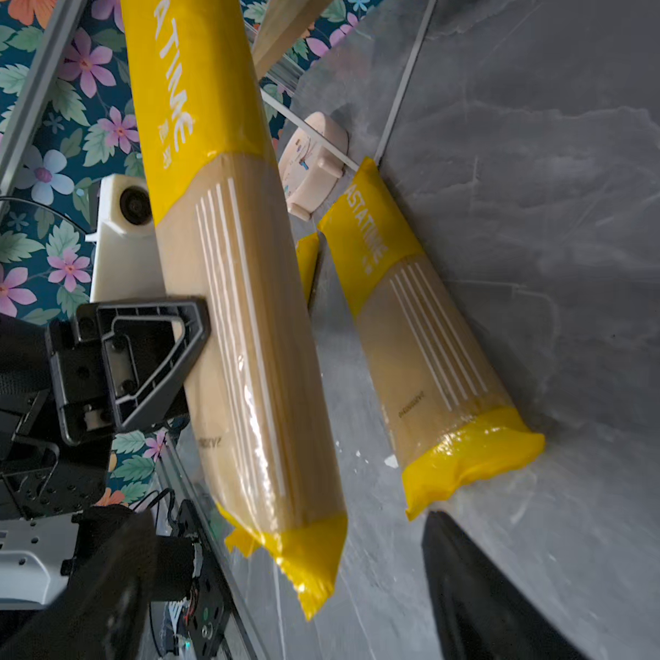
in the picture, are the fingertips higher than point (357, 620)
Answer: yes
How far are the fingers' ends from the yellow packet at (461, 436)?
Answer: roughly 14.8 cm
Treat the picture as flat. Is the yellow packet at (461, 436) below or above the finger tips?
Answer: above
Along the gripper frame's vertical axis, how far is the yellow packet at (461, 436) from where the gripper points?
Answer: 5.9 cm down
